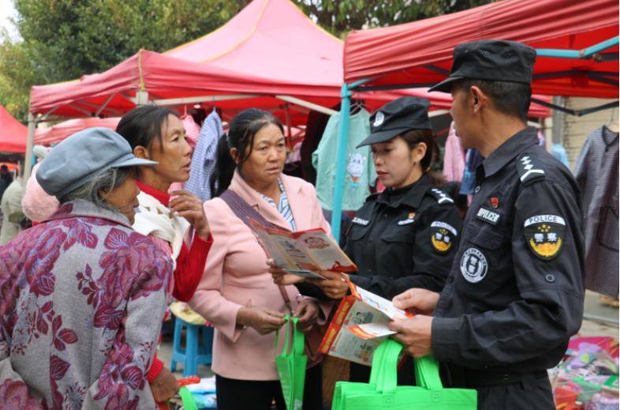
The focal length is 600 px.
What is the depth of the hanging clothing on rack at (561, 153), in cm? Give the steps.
Endpoints: (551, 146), (569, 164)
Physical span ≈ 31.1 cm
Span in the image = sqrt((569 - 551)^2 + (164 - 146)^2) = 25 px
Depth = focal length * physical span / span in the image = 600 * 31.1 / 25 = 746.4 cm
